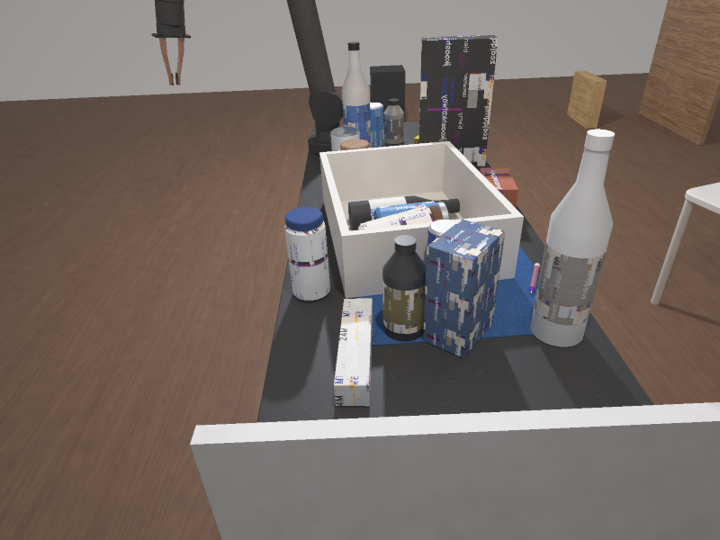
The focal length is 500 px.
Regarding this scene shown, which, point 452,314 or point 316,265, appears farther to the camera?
point 316,265

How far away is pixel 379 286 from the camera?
0.839m

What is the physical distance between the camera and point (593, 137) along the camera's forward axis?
1.913 feet

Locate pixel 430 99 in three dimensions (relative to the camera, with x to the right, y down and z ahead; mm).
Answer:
(179, -432, 1255)

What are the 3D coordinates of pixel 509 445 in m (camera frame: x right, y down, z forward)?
(0.129, 0.151, 0.427)

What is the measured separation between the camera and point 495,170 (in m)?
1.109

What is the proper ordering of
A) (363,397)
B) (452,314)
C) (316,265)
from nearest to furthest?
(363,397)
(452,314)
(316,265)

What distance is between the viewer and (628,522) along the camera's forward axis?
49.4 cm

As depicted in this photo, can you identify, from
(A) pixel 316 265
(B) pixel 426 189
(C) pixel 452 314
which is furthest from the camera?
(B) pixel 426 189

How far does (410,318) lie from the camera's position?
2.356ft

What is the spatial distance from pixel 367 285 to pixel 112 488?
99.6 centimetres

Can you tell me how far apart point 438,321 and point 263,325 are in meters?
1.280

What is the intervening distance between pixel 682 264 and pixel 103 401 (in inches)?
91.12

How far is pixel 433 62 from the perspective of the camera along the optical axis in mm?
1208

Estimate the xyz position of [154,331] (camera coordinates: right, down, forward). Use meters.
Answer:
(-0.777, 0.233, 1.875)

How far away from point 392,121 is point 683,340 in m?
1.261

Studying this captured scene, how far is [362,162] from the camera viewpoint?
1.124m

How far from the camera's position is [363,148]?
1.136 metres

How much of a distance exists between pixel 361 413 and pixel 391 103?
108.2 centimetres

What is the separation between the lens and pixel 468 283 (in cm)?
63.9

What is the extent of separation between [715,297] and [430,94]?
1.486 m

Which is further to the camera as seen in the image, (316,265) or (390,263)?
(316,265)

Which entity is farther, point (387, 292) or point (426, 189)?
point (426, 189)
